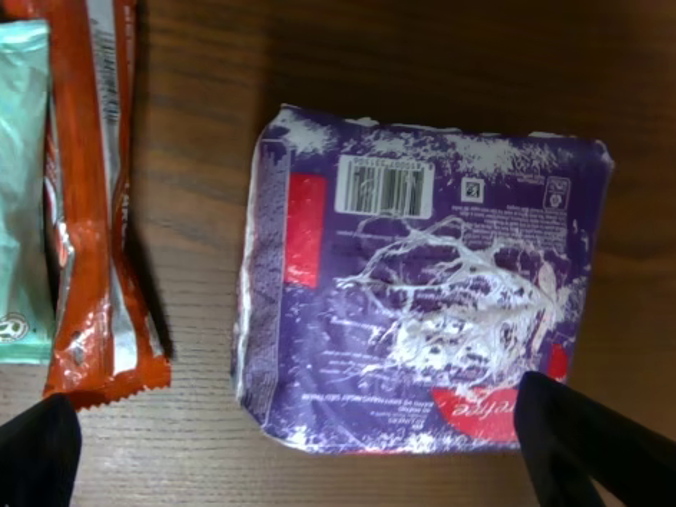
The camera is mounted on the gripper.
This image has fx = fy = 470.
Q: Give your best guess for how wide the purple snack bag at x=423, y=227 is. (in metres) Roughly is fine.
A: Probably around 0.13 m.
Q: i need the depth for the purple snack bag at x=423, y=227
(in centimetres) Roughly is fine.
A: That's 15 cm.
